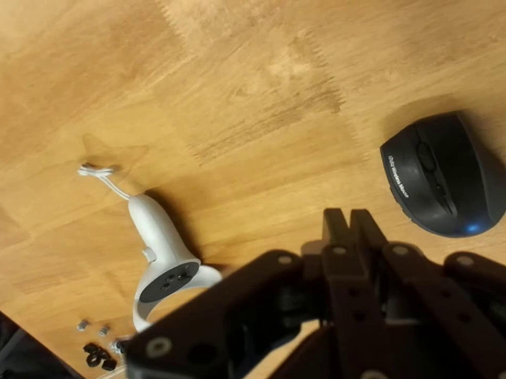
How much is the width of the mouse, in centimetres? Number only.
6.6
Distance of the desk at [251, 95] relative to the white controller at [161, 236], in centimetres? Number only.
16.0
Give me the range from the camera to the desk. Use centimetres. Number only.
28.2
